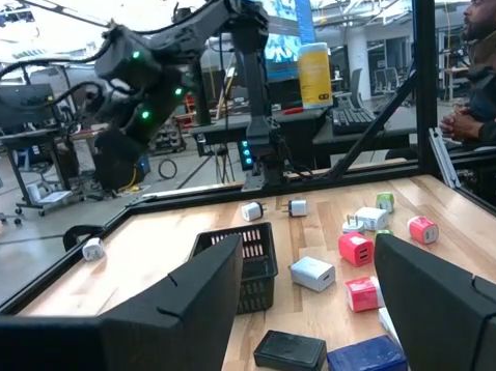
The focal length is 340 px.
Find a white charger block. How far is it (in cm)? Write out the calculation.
Location: (312, 273)
Endpoints: (292, 265), (332, 281)
Apparent span = √((332 - 292)² + (281 - 265)²) = 43 px
Physical span ≈ 5.4 cm
Depth = focal length · physical span / apparent span = 340 · 5.4 / 43 = 42.7 cm
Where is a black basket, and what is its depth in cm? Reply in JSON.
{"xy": [257, 286], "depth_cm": 39.1}
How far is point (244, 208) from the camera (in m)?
0.67
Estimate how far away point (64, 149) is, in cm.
365.5
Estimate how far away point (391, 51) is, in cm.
370.5
